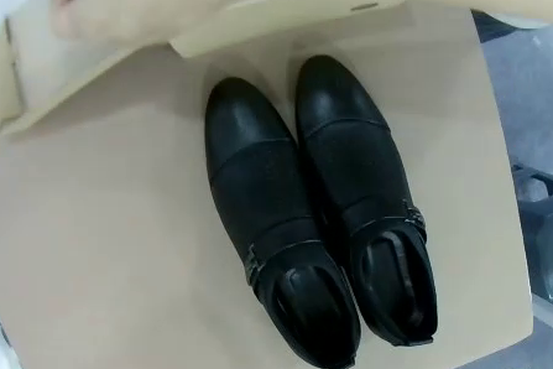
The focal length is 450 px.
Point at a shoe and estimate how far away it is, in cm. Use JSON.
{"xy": [354, 173], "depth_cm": 35.3}
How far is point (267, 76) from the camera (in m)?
0.387
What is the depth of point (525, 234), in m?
1.074
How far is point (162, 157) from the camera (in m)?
0.396
